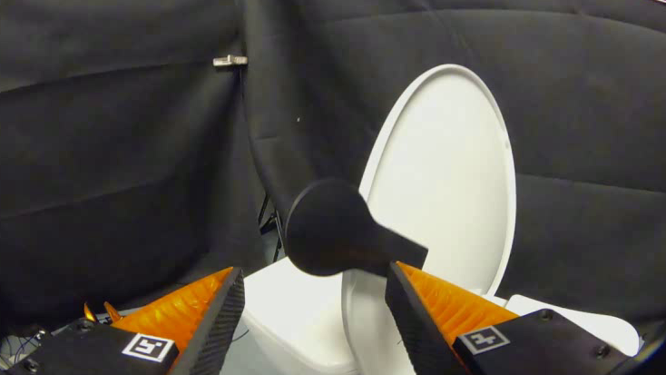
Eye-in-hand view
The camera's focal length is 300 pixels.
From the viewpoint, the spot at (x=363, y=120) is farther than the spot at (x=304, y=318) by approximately 23.4 inches.
